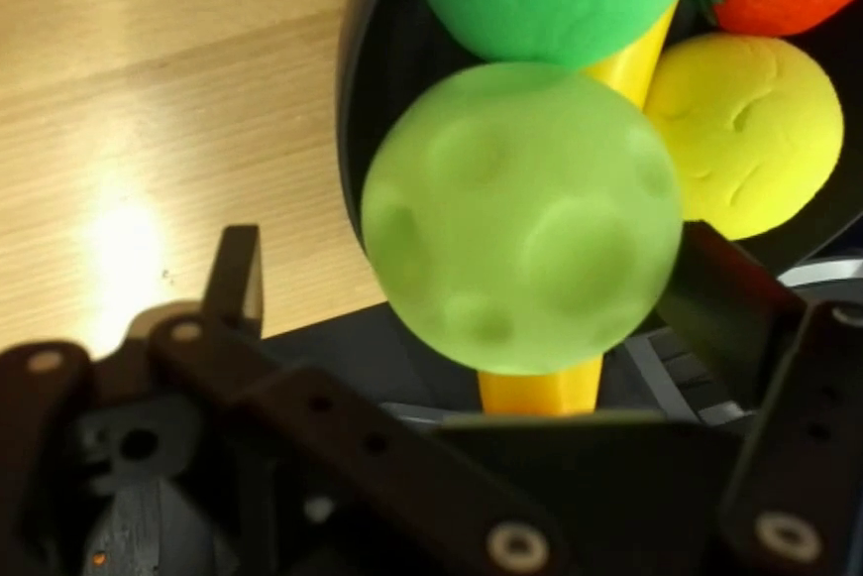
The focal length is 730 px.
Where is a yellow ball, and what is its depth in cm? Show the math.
Pixel: (740, 103)
Edges: (715, 33), (784, 221)
Span in pixels = sqrt((784 - 715)^2 + (221 - 33)^2) = 200 px
Real span: about 5.3 cm
Depth = focal length * real span / span in pixels = 730 * 5.3 / 200 = 19.3 cm
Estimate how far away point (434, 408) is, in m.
1.142
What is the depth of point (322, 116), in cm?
22.5
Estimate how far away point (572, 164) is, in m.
0.132
